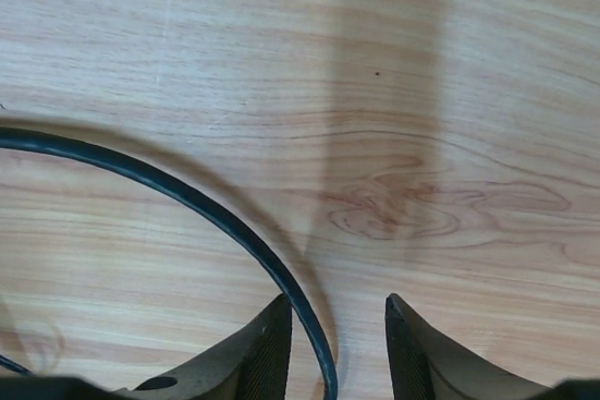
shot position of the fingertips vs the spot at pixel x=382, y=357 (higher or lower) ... Higher
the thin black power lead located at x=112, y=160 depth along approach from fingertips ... 2.4 cm
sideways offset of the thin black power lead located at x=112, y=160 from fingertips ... Left 7.1 cm
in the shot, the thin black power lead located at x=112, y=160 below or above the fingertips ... Above
